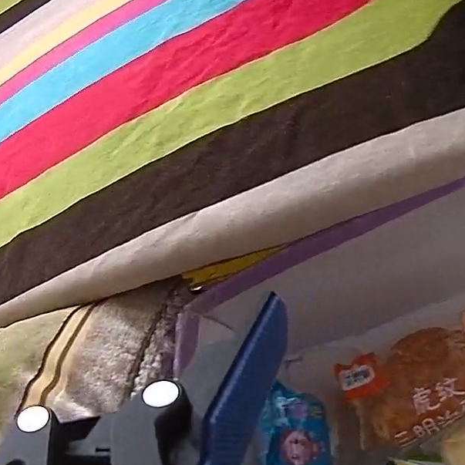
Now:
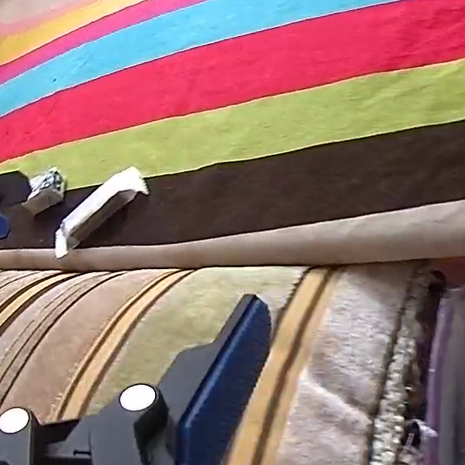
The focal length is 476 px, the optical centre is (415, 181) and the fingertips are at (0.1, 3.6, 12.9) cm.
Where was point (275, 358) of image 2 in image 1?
[40, 383]
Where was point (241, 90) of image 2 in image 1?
[37, 165]
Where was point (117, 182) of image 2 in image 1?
out of view
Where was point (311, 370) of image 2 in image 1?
[66, 390]
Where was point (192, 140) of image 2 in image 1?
[6, 218]
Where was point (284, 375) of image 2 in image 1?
[45, 397]
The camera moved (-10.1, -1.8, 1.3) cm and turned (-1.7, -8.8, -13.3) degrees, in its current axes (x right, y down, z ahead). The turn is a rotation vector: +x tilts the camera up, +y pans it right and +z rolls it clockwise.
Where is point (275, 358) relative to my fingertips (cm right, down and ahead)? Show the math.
Match in image 1: (40, 383)
Lens distortion: too large to triangulate
Depth ≈ 15.4 cm
Right of the camera ≈ -4.9 cm
Down from the camera ≈ 6.3 cm
From the fingertips = (right, down, depth) - fingertips = (-4.9, 6.3, 15.4) - (0.1, 3.6, 12.9) = (-5.0, 2.7, 2.5) cm
Between the fingers? no
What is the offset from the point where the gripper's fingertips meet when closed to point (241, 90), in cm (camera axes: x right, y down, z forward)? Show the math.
Match in image 1: (37, 165)
Lens distortion: too large to triangulate
Depth ≈ 26.6 cm
Right of the camera ≈ -10.3 cm
Down from the camera ≈ -5.4 cm
From the fingertips = (right, down, depth) - fingertips = (-10.3, -5.4, 26.6) - (0.1, 3.6, 12.9) = (-10.4, -9.0, 13.7) cm
Between the fingers? no
